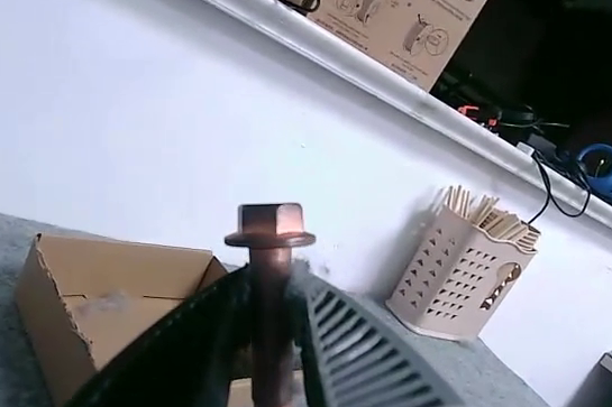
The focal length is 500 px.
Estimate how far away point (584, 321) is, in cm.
98.9
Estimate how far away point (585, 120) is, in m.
1.134
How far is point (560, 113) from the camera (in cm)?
112.4
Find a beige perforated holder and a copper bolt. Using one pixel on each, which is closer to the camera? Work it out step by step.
Beige perforated holder: at (460, 274), depth ≈ 65.4 cm
Copper bolt: at (271, 229), depth ≈ 11.9 cm
Depths: 11.9 < 65.4
Closer: copper bolt
